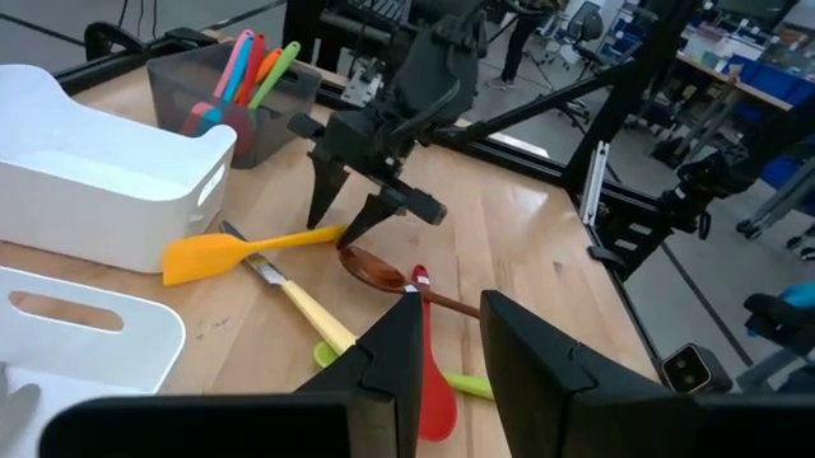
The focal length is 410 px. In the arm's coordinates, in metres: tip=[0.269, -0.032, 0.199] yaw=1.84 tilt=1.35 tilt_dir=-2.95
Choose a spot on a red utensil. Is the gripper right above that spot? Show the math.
Red utensil: at (437, 411)
Spot straight below the gripper: below the picture
Error right in the picture ≈ 0.069 m
Error up in the picture ≈ 0.090 m
Picture right, in the arm's axes = (cos(yaw), sin(yaw)) = (cos(1.84), sin(1.84)) = (-0.266, 0.964)
Picture up, in the arm's axes = (-sin(yaw), cos(yaw)) = (-0.964, -0.266)
Move = error right × picture right + error up × picture up = 0.069 × (-0.266, 0.964) + 0.090 × (-0.964, -0.266) = (-0.105, 0.043) m
Target = tip + move = (0.269, -0.032) + (-0.105, 0.043) = (0.164, 0.011) m
Distance to move = √((-0.105)² + 0.043²) = 0.113 m
Lined up (within 0.02 m)? 0.113 ≥ 0.02, so no
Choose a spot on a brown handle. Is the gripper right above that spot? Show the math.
Brown handle: at (451, 304)
Spot straight below the gripper: below the picture
Error right in the picture ≈ 0.091 m
Error up in the picture ≈ 0.205 m
Picture right, in the arm's axes = (cos(yaw), sin(yaw)) = (cos(1.84), sin(1.84)) = (-0.266, 0.964)
Picture up, in the arm's axes = (-sin(yaw), cos(yaw)) = (-0.964, -0.266)
Move = error right × picture right + error up × picture up = 0.091 × (-0.266, 0.964) + 0.205 × (-0.964, -0.266) = (-0.222, 0.033) m
Target = tip + move = (0.269, -0.032) + (-0.222, 0.033) = (0.047, 0.001) m
Distance to move = √((-0.222)² + 0.033²) = 0.224 m
Lined up (within 0.02 m)? 0.224 ≥ 0.02, so no
